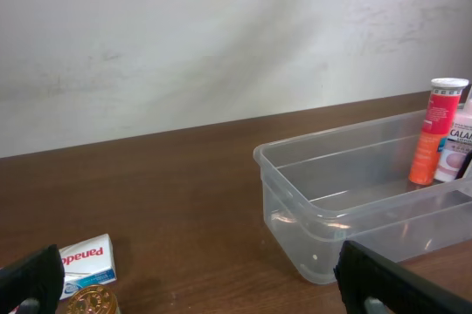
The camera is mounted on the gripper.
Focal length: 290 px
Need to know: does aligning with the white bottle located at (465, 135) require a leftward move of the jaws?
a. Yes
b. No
b
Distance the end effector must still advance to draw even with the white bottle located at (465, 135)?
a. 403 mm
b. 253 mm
b
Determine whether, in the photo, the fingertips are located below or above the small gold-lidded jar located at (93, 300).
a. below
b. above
b
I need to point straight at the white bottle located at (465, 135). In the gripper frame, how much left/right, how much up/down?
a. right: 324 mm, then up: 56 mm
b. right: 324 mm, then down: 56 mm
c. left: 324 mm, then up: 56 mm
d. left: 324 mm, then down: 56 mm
b
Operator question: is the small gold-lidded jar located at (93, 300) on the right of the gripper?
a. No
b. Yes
a
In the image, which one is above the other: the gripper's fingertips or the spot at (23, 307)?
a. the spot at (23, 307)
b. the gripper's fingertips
b
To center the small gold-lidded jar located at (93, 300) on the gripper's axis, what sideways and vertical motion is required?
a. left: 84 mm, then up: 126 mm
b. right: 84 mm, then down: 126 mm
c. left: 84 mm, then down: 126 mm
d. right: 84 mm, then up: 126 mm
c
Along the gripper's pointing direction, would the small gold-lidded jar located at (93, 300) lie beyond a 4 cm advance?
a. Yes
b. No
a
